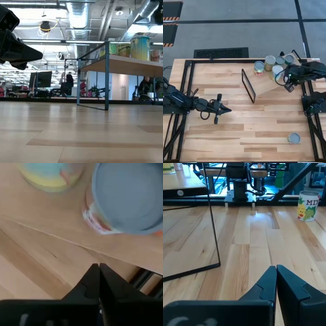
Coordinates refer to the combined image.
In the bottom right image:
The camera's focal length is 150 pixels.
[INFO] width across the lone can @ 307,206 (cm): 6.1
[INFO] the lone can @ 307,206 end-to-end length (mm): 98
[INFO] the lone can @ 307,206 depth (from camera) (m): 0.448
